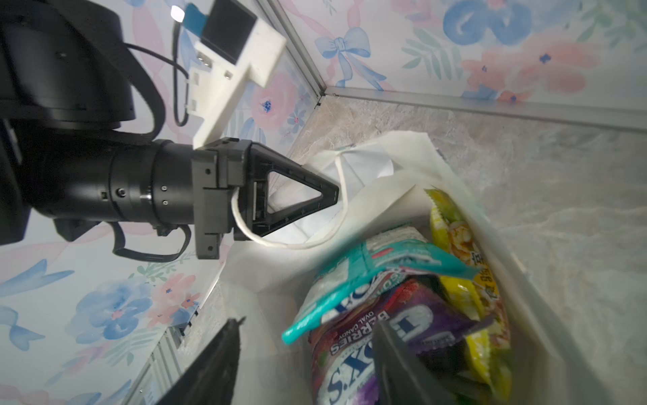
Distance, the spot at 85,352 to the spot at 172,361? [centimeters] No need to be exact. ~17 cm
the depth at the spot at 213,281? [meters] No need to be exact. ~0.61 m
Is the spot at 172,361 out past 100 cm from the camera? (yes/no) no
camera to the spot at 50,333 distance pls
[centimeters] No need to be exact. ~42 cm
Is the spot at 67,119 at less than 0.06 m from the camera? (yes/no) no
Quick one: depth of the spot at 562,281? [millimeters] ~257 mm
